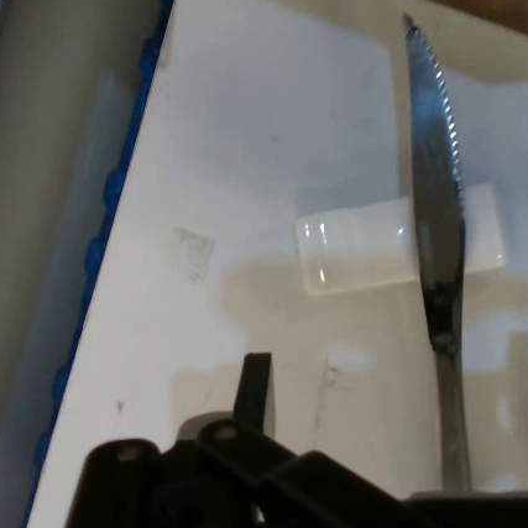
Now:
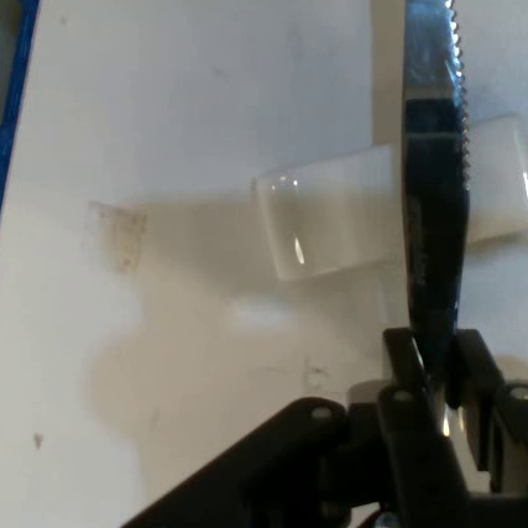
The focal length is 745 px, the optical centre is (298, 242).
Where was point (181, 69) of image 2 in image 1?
[248, 135]
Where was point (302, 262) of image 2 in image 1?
[324, 282]
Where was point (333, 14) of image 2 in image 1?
[362, 100]
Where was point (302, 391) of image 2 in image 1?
[321, 385]
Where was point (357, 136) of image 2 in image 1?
[375, 191]
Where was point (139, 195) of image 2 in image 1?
[210, 226]
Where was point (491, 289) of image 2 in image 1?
[470, 315]
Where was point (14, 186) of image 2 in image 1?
[121, 213]
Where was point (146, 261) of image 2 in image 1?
[211, 275]
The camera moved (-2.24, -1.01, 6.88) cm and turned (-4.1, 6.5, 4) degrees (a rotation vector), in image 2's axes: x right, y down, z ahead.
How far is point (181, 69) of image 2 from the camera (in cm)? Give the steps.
In image 1: (248, 135)
Lens distortion: small
Corrected for the turn = (248, 135) rotated by (4.1, -6.5, -4) degrees = (151, 85)
Shift in x = 151 - 181 = -30 px
Pixels from centre = 151 - 298 = -147 px
Depth = (focal length * move right - pixels from centre * move ahead) / shift = (745 * (-2.24) - (-147) * 6.88) / (-30) = (-1668.8 - (-1011.36)) / (-30) = -657.44 / (-30) = 21.9 cm
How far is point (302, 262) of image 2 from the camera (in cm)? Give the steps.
In image 1: (324, 282)
Lens distortion: small
Corrected for the turn = (324, 282) rotated by (4.1, -6.5, -4) degrees = (240, 230)
Shift in x = 240 - 302 = -62 px
Pixels from centre = 240 - 298 = -58 px
Depth = (focal length * move right - pixels from centre * move ahead) / shift = (745 * (-2.24) - (-58) * 6.88) / (-62) = (-1668.8 - (-399.04)) / (-62) = -1269.76 / (-62) = 20.5 cm
